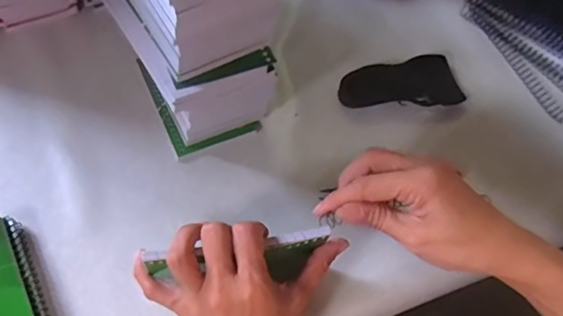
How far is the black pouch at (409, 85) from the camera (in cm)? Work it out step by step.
Edges: (337, 96), (464, 94)
Real size: about 12.5 cm
Apparent size = sqrt((464 - 337)^2 + (96 - 94)^2) = 127 px
Focal length: about 490 px
Distance = focal length * real size / apparent size = 490 * 12.5 / 127 = 48.2 cm
